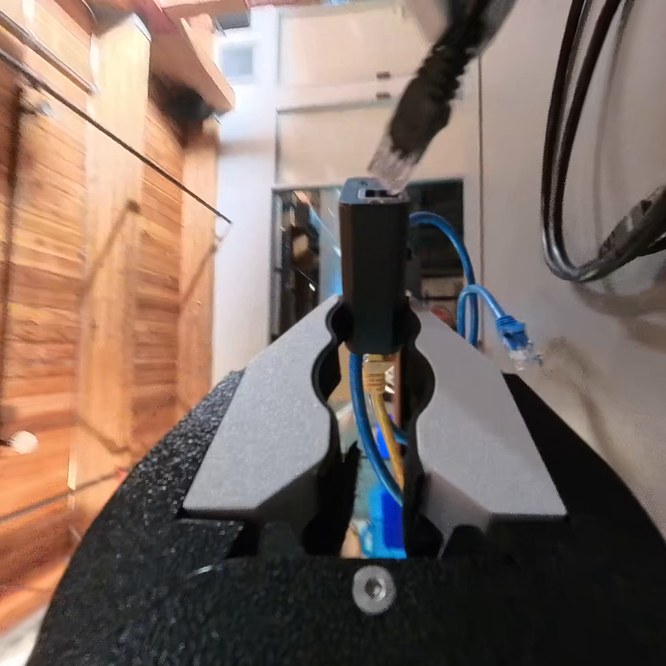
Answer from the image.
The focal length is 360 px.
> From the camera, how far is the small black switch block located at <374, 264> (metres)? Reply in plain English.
The small black switch block located at <374, 264> appears at a camera distance of 0.11 m.
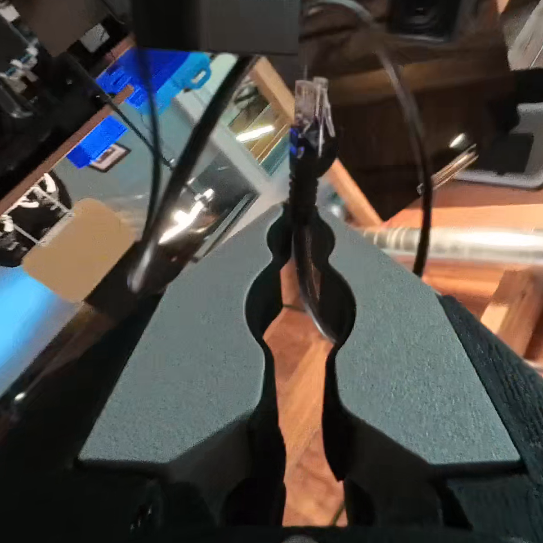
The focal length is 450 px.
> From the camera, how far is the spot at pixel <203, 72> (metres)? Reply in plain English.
The spot at pixel <203, 72> appears at a camera distance of 2.24 m.
